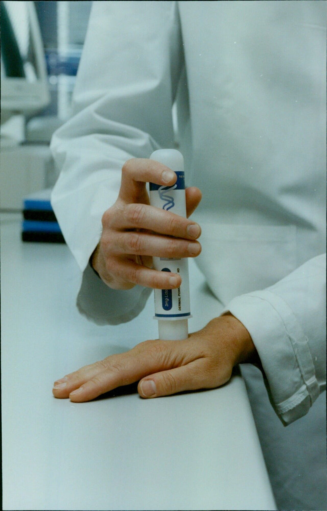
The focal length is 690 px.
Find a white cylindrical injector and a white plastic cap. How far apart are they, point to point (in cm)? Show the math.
White cylindrical injector: pixel (179, 296), depth ≈ 56.9 cm
White plastic cap: pixel (169, 159), depth ≈ 55.9 cm
Difference across the image ≈ 11.2 cm
Depth difference = 56.9 − 55.9 = 1.0 cm
Distance = √(difference across the image² + depth difference²) = √(11.2² + 1.0²) = 11.2 cm
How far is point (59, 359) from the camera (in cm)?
60.5
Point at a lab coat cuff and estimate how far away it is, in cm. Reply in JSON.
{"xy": [280, 352], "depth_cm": 65.9}
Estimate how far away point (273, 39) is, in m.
0.656
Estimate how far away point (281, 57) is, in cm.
65.7
